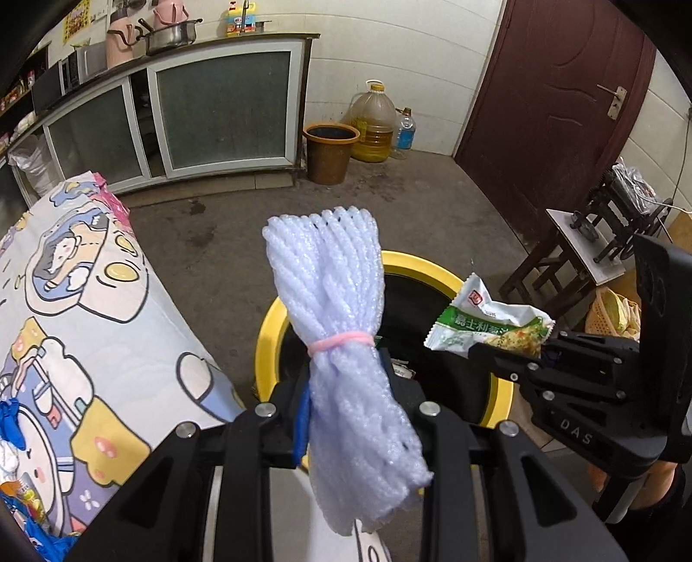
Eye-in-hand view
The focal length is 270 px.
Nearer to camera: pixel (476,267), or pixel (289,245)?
Closer: pixel (289,245)
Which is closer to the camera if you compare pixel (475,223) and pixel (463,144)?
The nearer one is pixel (475,223).
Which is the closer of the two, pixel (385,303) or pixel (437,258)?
pixel (385,303)
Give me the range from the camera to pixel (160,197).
39.8 inches from the camera.
